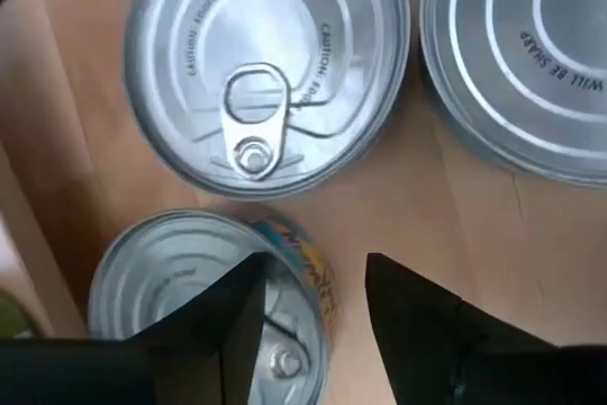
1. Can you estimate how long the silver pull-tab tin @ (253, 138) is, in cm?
3.2 cm.
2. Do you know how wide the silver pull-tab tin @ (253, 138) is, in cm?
1.9 cm.
